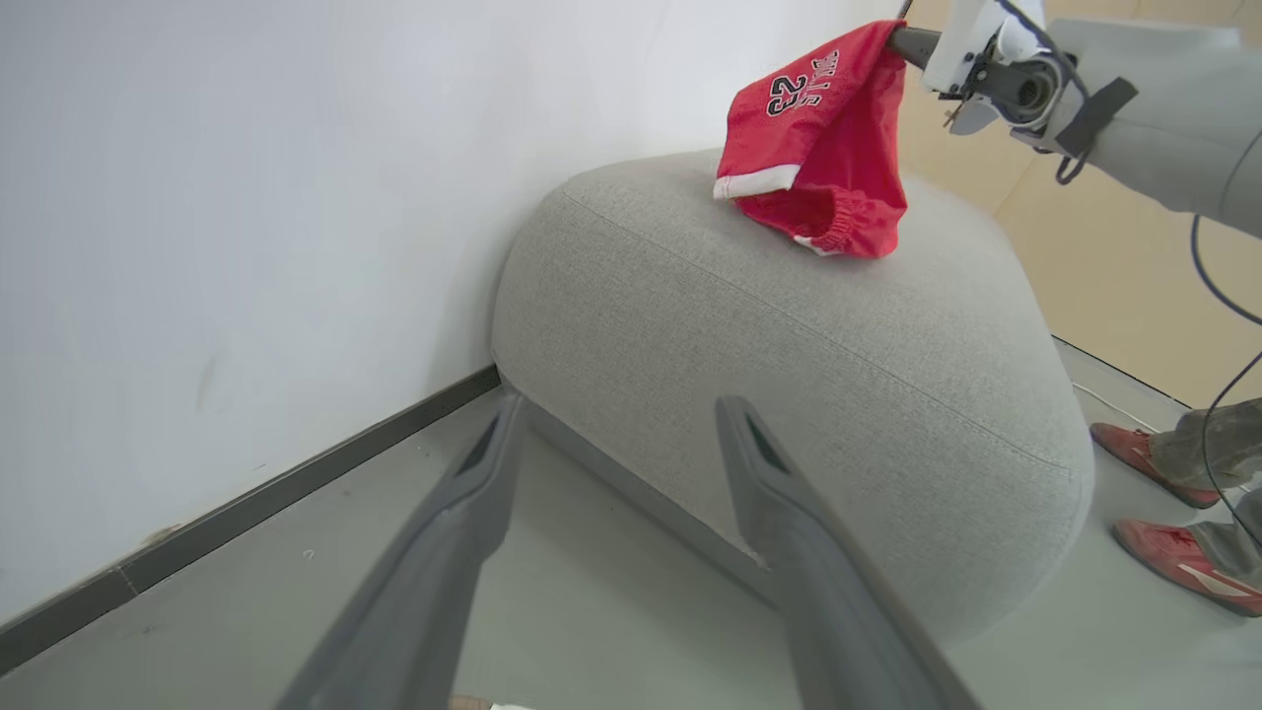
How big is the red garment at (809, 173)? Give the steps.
Real span: about 15.8 cm
Edges: (808, 54), (811, 247)
Span in pixels = sqrt((811 - 808)^2 + (247 - 54)^2) = 193 px
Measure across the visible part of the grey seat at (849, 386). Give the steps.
Real span: about 53.5 cm
Edges: (499, 285), (1091, 456)
Span in pixels = sqrt((1091 - 499)^2 + (456 - 285)^2) = 616 px
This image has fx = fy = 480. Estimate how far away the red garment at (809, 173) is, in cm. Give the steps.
Distance from the camera = focal length * real span / span in pixels = 480 * 15.8 / 193 = 39.3 cm
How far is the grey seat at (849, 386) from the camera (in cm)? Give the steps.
Distance from the camera = focal length * real span / span in pixels = 480 * 53.5 / 616 = 41.7 cm
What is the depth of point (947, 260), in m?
0.516
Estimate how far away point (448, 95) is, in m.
0.385
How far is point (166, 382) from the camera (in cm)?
32.8
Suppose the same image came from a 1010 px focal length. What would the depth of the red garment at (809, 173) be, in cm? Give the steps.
Distance from the camera = focal length * real span / span in pixels = 1010 * 15.8 / 193 = 82.7 cm
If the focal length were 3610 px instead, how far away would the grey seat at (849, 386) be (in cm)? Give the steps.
Distance from the camera = focal length * real span / span in pixels = 3610 * 53.5 / 616 = 313.5 cm
